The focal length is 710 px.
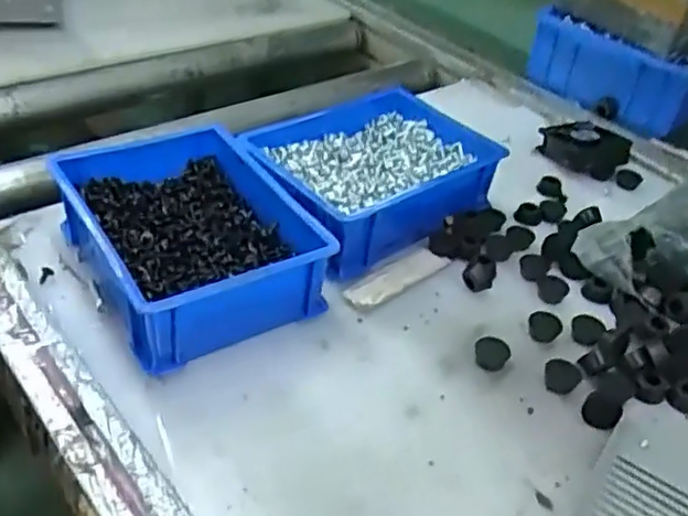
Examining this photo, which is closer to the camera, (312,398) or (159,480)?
(159,480)

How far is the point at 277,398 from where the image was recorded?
0.460 m

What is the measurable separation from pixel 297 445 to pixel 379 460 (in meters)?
0.051

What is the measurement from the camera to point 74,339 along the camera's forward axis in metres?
0.489

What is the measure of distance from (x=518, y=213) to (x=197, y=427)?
13.85 inches

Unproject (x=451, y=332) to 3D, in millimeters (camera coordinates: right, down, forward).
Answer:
(79, 55, 525)

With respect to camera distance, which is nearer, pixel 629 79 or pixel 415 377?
pixel 415 377

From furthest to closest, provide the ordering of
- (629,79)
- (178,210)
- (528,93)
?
(528,93) > (629,79) > (178,210)

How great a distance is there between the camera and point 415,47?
3.552ft

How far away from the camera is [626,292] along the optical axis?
1.803 ft

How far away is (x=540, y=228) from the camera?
0.634m

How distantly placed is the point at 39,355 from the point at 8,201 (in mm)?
244

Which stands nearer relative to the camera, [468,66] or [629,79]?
[629,79]

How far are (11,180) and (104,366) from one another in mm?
281

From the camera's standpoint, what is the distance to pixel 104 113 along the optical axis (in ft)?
2.753

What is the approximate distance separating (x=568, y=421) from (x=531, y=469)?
1.98 inches

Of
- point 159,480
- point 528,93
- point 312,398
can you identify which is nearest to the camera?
point 159,480

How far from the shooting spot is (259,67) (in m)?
0.935

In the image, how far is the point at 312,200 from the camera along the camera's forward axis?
0.531 m

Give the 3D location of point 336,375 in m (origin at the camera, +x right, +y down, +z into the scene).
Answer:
(-0.005, 0.079, 0.480)

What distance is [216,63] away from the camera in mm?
910

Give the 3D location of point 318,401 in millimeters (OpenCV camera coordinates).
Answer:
(-17, 93, 460)

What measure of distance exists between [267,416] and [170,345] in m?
0.078
